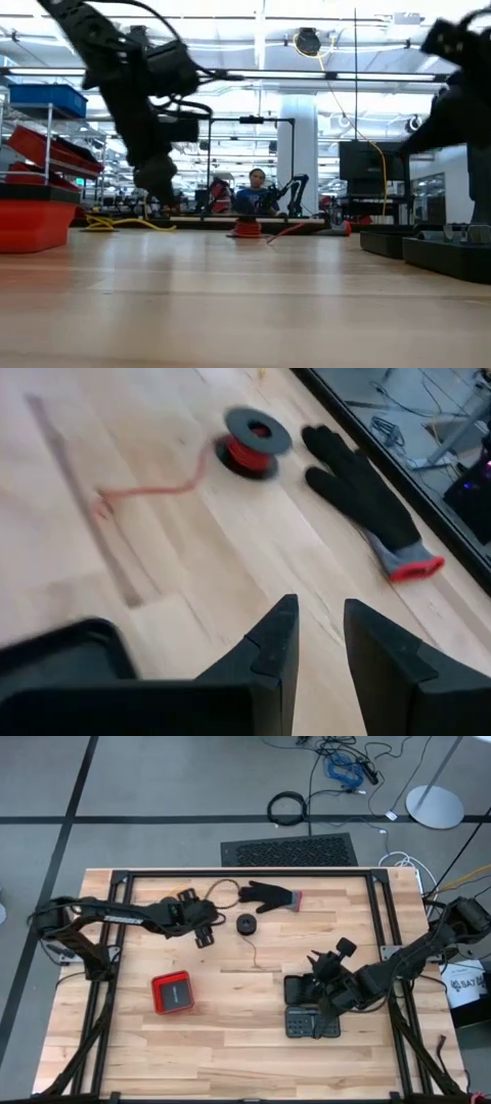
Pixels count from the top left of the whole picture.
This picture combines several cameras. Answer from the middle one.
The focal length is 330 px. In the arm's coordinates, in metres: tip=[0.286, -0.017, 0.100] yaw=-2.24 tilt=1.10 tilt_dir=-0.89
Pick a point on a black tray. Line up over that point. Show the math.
Black tray: at (35, 660)
Where the gripper would land: (232, 703)
Offset right in the image ~ -0.101 m
Offset up in the image ~ 0.005 m
Image right, in the arm's axes = (cos(yaw), sin(yaw)) = (cos(-2.24), sin(-2.24)) = (-0.620, -0.784)
Image up, in the arm's axes = (-sin(yaw), cos(yaw)) = (0.784, -0.620)
Move = offset right * image right + offset up * image up = -0.101 * (-0.620, -0.784) + 0.005 * (0.784, -0.620) = (0.067, 0.076) m
New position = tip + move = (0.286, -0.017) + (0.067, 0.076) = (0.353, 0.059) m
Length of the move = sqrt(0.067**2 + 0.076**2) = 0.101 m
Already lined up (within 0.02 m)? 0.101 >= 0.02, so no
